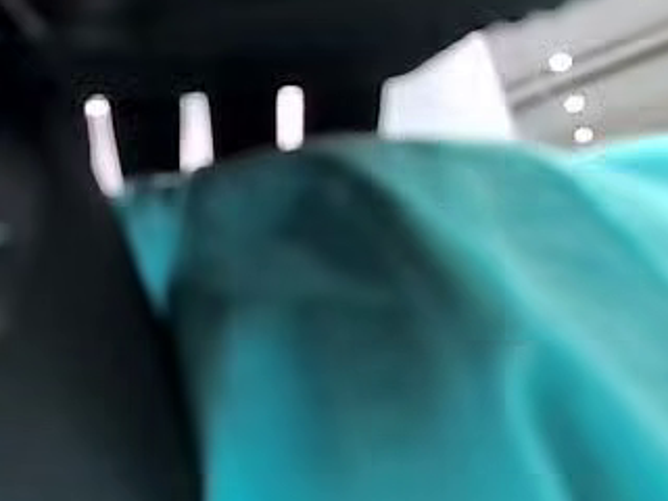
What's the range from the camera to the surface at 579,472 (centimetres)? 8.8 centimetres
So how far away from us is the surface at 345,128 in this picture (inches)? 4.2 inches
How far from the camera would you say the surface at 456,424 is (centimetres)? 8.4 centimetres
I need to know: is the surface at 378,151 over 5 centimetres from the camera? yep
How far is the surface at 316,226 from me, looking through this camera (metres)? 0.092 metres
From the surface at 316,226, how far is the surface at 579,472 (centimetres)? 4.5 centimetres
